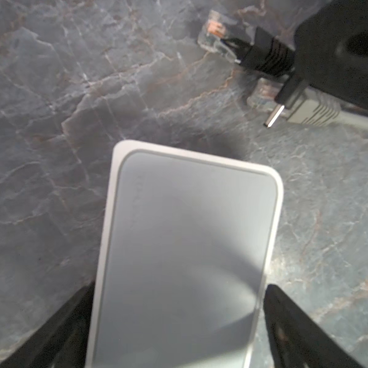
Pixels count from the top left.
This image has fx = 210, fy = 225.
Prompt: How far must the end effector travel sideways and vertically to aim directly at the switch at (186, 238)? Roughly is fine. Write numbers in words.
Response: right: one centimetre, then up: three centimetres

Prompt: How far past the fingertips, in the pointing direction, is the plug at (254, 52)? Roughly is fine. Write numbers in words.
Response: four centimetres

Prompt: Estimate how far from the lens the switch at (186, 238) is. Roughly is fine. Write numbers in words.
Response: eight centimetres

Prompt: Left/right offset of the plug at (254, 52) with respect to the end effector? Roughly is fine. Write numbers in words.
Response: right: four centimetres

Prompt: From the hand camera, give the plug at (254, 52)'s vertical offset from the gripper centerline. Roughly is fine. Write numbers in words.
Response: up: nine centimetres

